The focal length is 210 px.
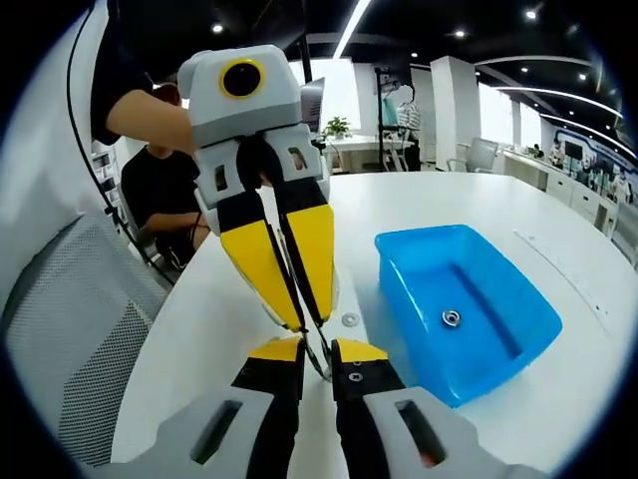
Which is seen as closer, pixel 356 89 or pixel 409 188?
pixel 409 188

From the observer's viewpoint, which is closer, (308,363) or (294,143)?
(294,143)

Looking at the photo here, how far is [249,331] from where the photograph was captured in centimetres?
17.6

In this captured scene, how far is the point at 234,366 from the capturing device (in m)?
0.142

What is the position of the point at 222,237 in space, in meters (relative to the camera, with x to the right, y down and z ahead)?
(-0.041, -0.003, 0.081)

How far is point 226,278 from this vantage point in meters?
0.248

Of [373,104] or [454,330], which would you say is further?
[373,104]

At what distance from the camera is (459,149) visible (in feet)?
9.775

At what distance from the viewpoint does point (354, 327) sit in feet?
0.564

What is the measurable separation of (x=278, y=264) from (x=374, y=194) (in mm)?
431

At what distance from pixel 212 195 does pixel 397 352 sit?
0.168 metres

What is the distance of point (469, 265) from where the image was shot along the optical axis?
195mm

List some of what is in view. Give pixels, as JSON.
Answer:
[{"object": "slim silver metal tweezers", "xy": [313, 357]}]

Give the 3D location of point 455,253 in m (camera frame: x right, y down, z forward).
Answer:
(0.159, 0.012, 0.212)

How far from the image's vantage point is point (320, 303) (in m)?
0.074

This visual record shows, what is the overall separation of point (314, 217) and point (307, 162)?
0.041 meters

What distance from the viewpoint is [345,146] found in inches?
76.78

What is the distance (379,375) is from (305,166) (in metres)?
0.109
